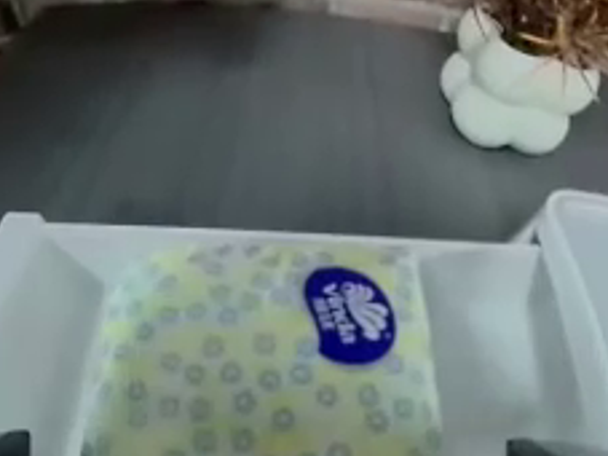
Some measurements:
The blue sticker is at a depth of 10 cm.
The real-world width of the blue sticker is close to 2 cm.
